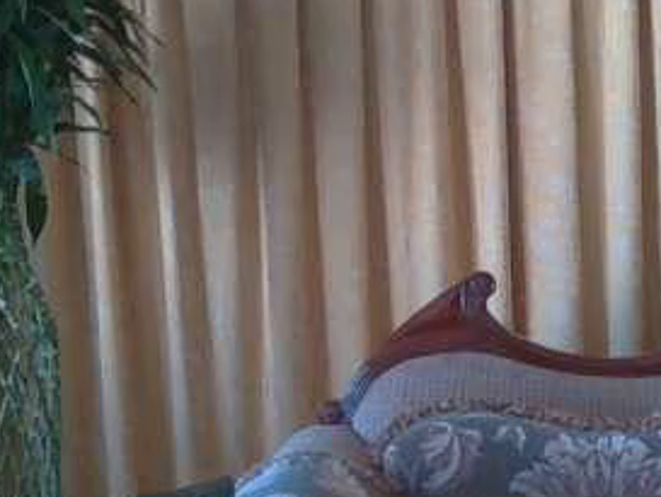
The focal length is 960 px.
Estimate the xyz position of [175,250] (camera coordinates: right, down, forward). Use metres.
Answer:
(-0.410, 0.008, 2.608)

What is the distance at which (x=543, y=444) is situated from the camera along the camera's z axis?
1.68m

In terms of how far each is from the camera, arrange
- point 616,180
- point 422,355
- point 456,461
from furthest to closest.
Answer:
1. point 616,180
2. point 422,355
3. point 456,461

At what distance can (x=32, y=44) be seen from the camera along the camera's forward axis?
1.89m

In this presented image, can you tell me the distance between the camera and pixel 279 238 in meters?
2.60

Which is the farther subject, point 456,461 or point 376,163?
point 376,163

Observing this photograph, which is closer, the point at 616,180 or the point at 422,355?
the point at 422,355

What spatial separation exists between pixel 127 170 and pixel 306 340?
0.67 m

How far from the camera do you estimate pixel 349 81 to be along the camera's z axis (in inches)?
99.64

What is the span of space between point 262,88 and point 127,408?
94.6 centimetres

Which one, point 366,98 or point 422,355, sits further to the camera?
point 366,98

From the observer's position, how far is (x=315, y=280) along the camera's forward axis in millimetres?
2594

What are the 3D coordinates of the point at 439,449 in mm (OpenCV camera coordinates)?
(196, 358, 1680)

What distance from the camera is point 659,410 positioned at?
1758 millimetres

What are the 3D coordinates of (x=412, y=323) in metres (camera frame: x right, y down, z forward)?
(0.174, 0.157, 1.984)

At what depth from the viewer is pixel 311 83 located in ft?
8.36

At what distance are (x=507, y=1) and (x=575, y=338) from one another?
88.1cm

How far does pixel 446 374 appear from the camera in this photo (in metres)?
1.89

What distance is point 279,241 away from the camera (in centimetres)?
260.0

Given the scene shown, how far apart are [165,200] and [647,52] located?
1.32 meters

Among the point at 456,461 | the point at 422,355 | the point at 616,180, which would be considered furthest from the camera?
the point at 616,180

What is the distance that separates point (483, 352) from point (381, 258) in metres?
0.67

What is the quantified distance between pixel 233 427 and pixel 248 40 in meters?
1.05
